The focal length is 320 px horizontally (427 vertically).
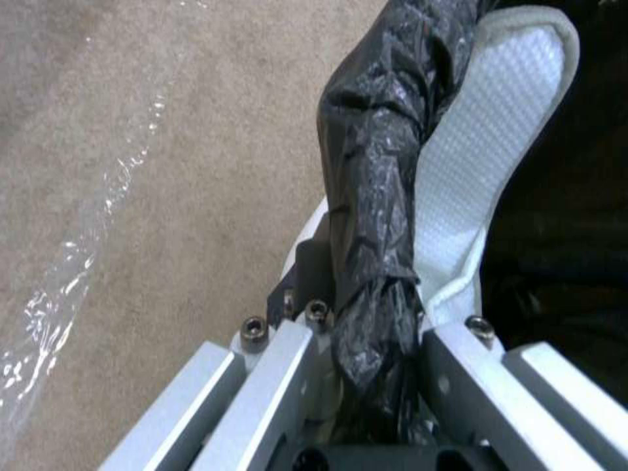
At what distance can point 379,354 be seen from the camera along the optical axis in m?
0.087

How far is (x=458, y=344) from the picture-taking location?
0.083 metres

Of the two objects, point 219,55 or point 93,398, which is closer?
point 93,398

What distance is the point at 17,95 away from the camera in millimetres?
408

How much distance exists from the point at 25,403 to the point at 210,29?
45.8 cm

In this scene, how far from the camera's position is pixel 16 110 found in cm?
40.0

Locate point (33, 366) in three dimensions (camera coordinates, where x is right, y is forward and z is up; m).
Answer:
(-0.284, 0.321, -0.100)

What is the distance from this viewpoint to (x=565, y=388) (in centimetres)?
7.0

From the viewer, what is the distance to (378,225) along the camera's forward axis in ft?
0.310

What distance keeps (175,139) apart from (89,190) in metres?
0.117

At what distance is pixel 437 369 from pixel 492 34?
112 millimetres

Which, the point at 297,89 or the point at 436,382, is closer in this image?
the point at 436,382

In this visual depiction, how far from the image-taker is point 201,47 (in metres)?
0.518

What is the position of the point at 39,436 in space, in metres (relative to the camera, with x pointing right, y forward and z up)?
(-0.264, 0.306, -0.145)

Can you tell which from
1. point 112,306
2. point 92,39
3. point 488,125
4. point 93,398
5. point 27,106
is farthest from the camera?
point 92,39

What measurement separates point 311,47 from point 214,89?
200 millimetres

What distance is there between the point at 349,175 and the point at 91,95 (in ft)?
1.571

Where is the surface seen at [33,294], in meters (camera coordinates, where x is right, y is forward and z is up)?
(-0.303, 0.342, -0.048)

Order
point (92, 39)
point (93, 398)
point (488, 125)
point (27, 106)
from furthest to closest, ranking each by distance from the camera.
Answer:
1. point (92, 39)
2. point (27, 106)
3. point (93, 398)
4. point (488, 125)

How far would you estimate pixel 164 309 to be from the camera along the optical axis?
14.72 inches

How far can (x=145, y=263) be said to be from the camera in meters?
0.385

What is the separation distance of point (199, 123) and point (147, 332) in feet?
0.765

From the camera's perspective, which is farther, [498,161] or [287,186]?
[287,186]
